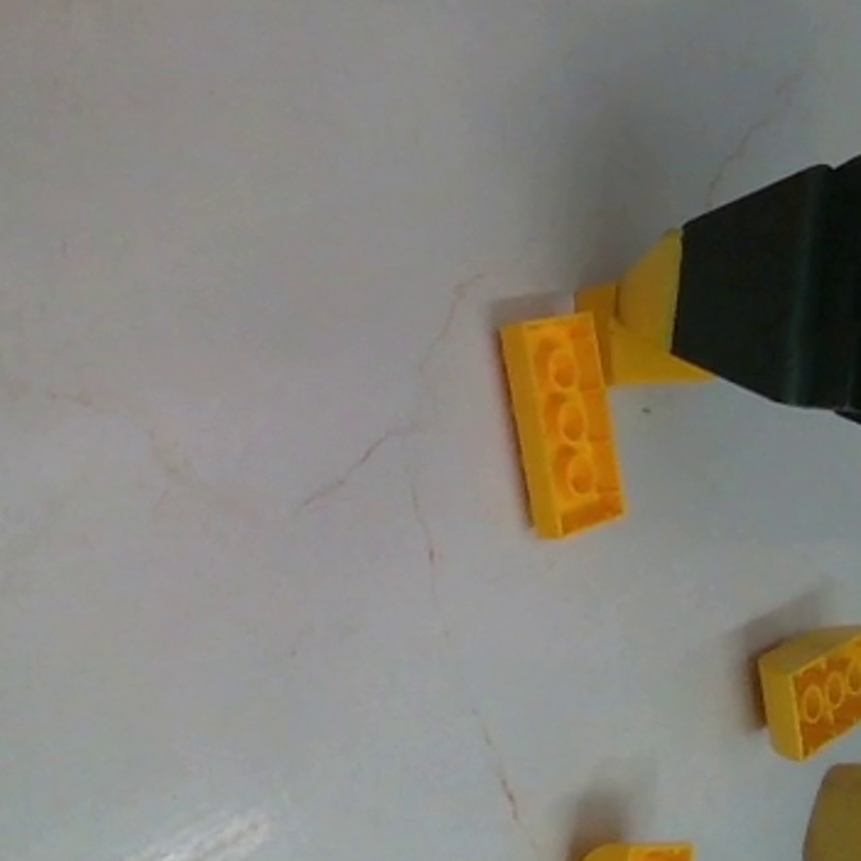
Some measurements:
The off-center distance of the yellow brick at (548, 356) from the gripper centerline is seven centimetres right.
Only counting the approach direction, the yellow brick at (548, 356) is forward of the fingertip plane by twenty centimetres.
